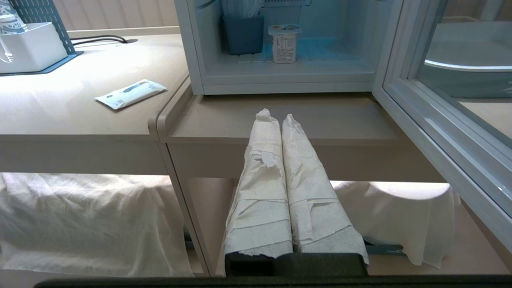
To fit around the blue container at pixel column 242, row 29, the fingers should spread 8.1 centimetres.
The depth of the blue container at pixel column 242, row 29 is 54.7 centimetres.
